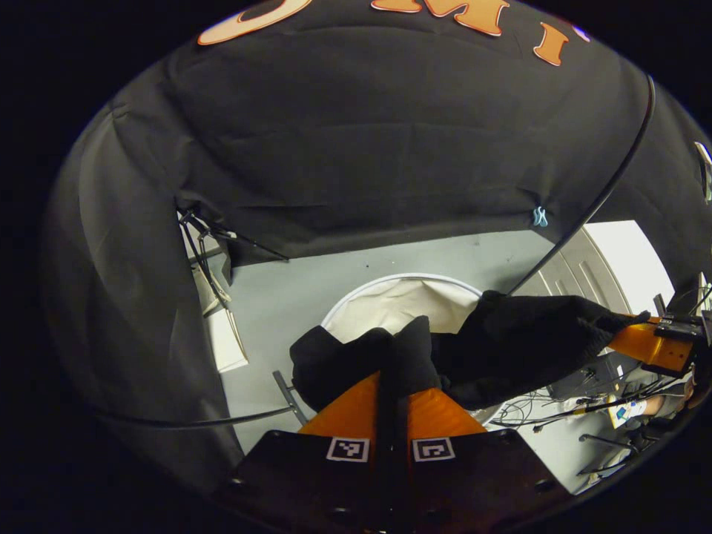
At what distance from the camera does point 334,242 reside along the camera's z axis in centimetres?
108.0

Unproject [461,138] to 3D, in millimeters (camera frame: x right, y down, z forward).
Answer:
(328, -488, 617)

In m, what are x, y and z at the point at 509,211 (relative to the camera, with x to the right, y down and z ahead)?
(0.799, -0.341, 1.029)

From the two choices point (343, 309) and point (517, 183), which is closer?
point (343, 309)

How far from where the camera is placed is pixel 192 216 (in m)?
0.698

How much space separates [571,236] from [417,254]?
777 mm

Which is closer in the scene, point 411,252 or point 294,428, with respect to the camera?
point 294,428

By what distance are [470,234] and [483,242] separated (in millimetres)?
112

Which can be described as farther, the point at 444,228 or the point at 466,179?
the point at 444,228

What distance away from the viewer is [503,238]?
125.1 centimetres

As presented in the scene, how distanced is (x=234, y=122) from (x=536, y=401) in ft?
4.661

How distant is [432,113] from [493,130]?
245 mm

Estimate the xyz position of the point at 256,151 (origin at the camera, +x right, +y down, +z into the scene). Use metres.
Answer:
(-0.316, -0.391, 0.597)

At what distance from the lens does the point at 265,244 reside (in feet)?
3.396

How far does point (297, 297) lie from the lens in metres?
1.013

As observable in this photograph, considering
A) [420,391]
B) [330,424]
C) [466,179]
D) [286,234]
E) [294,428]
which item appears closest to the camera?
[330,424]

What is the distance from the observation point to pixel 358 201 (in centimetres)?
87.7

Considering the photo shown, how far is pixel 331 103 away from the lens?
19.20 inches

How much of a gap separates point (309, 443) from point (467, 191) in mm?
1037

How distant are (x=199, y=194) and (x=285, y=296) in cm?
60.5

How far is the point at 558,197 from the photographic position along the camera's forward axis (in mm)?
915

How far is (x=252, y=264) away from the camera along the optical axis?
1.094m

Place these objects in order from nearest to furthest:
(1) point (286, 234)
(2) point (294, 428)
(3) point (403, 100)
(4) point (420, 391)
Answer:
(4) point (420, 391)
(3) point (403, 100)
(2) point (294, 428)
(1) point (286, 234)
